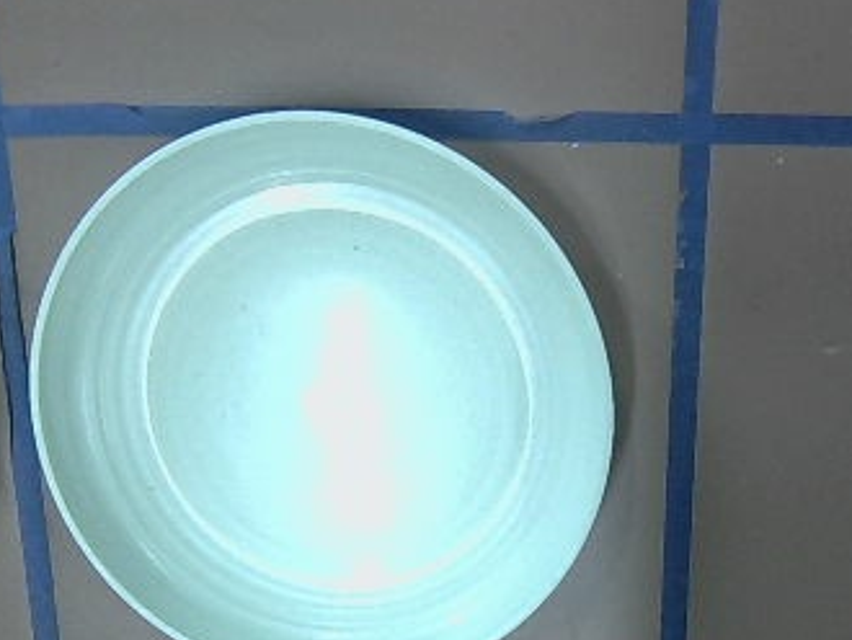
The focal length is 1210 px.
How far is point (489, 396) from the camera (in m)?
0.423
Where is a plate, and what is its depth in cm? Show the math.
Position in the image: (321, 383)
Endpoints: (32, 398), (610, 398)
Size in pixels = 610 - 32 = 578 px
True size ~ 19.6 cm
Distance from the camera = focal length * true size / size in pixels = 1210 * 19.6 / 578 = 41.0 cm
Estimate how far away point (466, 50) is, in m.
0.395
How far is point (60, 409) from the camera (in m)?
0.413
